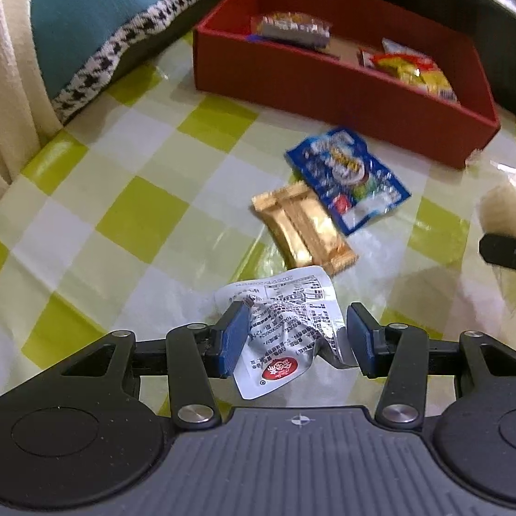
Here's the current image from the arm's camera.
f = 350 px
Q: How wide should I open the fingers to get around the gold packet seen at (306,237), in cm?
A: 5
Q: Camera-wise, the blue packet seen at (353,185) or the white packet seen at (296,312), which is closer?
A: white packet
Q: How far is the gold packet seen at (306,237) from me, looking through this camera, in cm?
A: 25
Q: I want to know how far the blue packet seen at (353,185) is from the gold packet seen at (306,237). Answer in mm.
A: 58
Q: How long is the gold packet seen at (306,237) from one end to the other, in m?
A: 0.08
